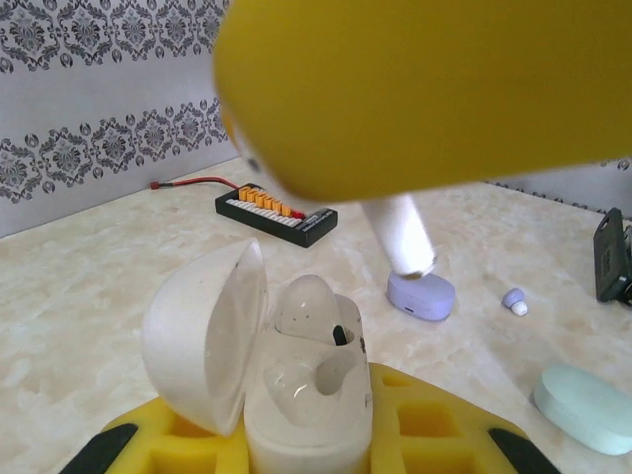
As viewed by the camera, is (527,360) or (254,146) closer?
(254,146)

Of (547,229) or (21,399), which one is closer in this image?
(21,399)

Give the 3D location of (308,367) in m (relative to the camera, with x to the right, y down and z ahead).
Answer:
(-0.001, 0.022, 0.066)

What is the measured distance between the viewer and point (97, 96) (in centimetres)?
47.1

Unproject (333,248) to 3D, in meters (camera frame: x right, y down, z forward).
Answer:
(0.019, 0.013, 0.438)

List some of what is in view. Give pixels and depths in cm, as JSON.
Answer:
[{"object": "lavender case", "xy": [422, 294], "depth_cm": 33.5}, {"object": "small lavender earbud", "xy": [514, 301], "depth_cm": 35.2}, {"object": "pale green case", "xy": [585, 393], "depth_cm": 25.1}, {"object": "white charging case", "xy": [306, 399], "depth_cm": 6.1}]

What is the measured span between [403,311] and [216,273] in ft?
1.00

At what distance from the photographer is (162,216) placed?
1.611ft

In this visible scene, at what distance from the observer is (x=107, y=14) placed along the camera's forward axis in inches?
17.75

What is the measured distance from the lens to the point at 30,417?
250 mm

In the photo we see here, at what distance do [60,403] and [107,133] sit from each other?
35.1cm

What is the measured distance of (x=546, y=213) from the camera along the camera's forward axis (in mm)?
527

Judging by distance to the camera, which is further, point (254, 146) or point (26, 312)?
point (26, 312)

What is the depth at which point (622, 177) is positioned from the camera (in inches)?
22.71

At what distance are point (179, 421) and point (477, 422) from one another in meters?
0.05

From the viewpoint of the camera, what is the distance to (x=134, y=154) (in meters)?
0.53

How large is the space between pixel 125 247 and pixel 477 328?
365 mm

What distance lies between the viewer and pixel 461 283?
39.1cm
